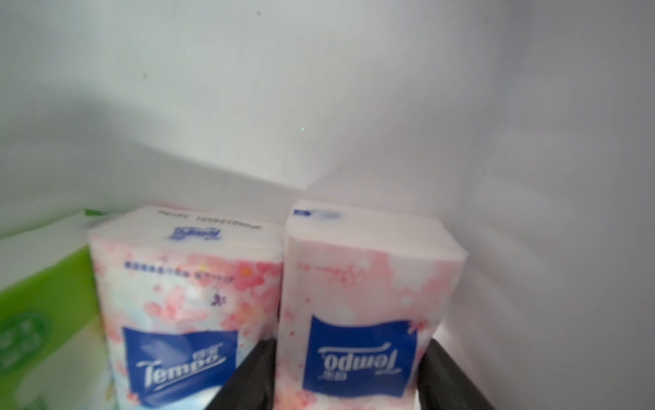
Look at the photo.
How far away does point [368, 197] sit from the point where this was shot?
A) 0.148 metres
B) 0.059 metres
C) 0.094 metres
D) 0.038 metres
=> C)
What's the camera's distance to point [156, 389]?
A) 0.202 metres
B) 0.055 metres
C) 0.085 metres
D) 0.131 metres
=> C)
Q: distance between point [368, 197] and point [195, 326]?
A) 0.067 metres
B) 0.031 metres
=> A)
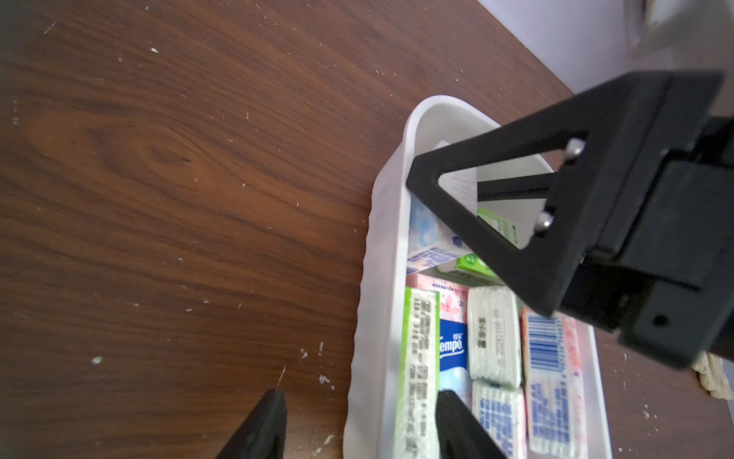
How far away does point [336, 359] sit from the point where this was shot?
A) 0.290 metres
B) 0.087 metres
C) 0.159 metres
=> C)
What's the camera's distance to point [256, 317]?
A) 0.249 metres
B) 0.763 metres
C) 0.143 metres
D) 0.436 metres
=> C)
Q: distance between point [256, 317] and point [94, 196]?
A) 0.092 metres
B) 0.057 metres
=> A)
